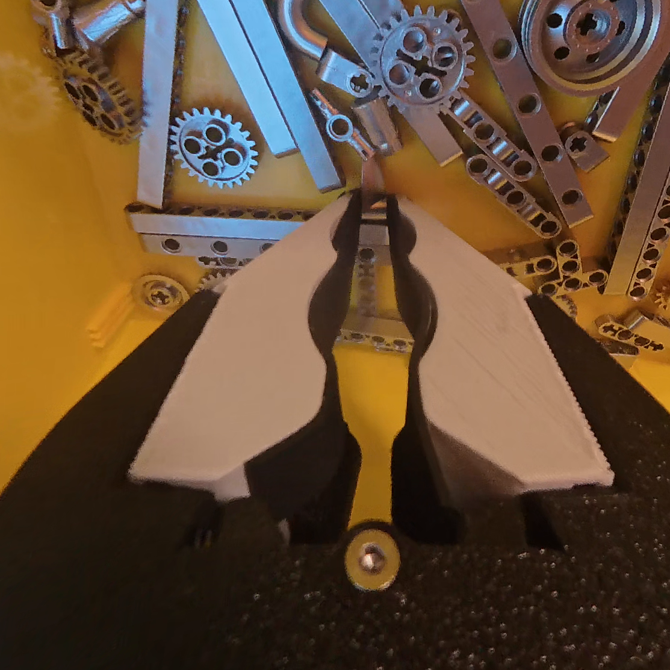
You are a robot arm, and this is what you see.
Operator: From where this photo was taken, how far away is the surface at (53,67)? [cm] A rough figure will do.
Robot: Somewhere near 13 centimetres.
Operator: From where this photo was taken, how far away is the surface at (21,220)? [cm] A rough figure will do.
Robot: Somewhere near 13 centimetres.
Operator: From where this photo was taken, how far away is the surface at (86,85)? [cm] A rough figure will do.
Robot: Somewhere near 12 centimetres.
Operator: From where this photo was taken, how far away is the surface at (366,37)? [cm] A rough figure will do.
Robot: Somewhere near 11 centimetres.
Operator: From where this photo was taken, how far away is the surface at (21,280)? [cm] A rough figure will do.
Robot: Somewhere near 14 centimetres.
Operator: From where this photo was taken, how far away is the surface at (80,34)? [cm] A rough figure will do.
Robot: Somewhere near 12 centimetres.
